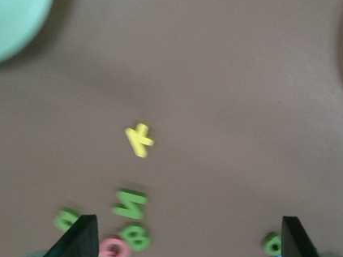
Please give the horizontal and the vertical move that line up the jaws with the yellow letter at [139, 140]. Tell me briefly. Roughly 2.5 inches left and 0.8 inches up.
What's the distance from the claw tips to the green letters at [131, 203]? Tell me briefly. 8.2 inches.
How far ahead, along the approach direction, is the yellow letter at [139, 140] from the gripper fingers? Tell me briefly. It's 6.9 inches.
